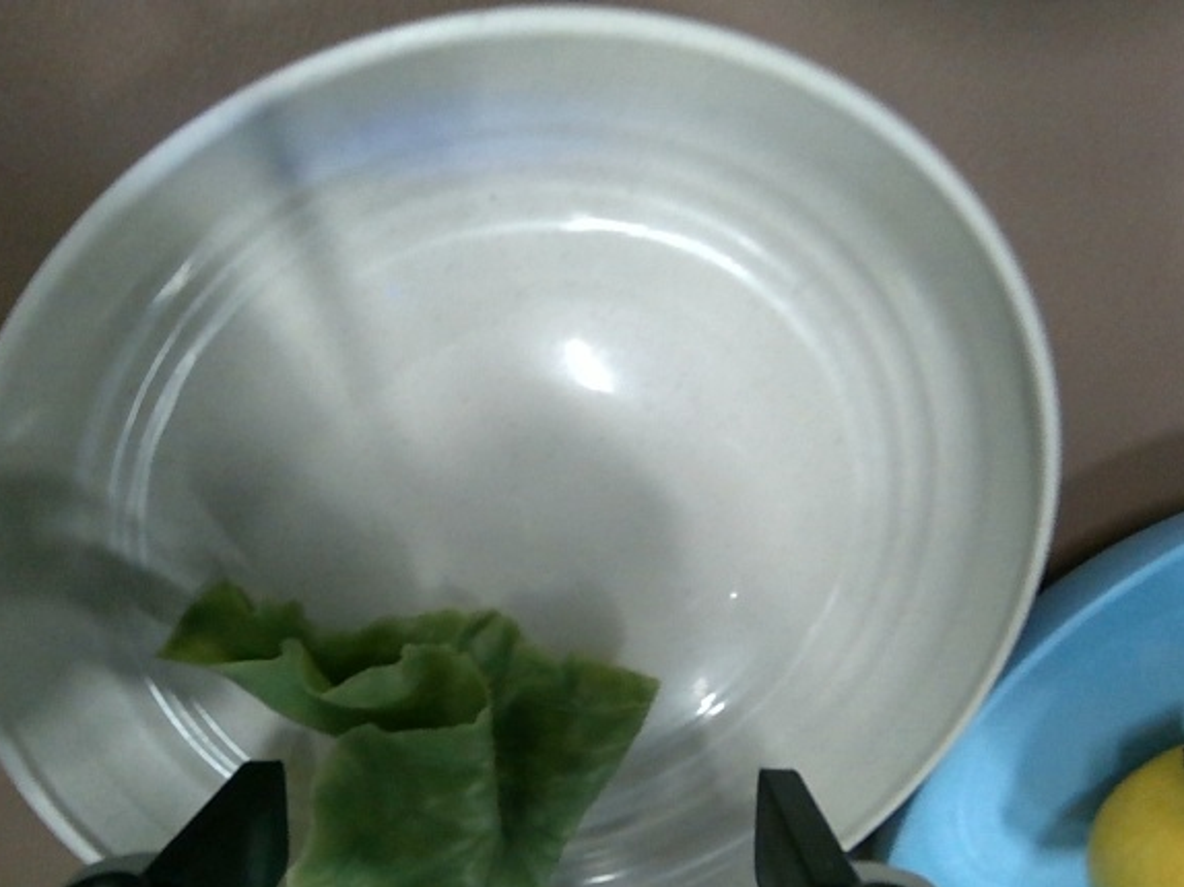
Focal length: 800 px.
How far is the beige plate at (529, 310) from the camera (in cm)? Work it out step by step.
Actual span ≈ 18.8 cm
Opposite edges: (0, 334), (1025, 614)
Span in the image = √((1025 − 0)² + (614 − 334)²) = 1063 px
Depth = focal length × actual span ÷ span in the image = 800 × 18.8 ÷ 1063 = 14.1 cm
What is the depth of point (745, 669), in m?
0.191
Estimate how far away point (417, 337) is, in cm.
14.1
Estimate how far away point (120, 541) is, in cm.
14.0
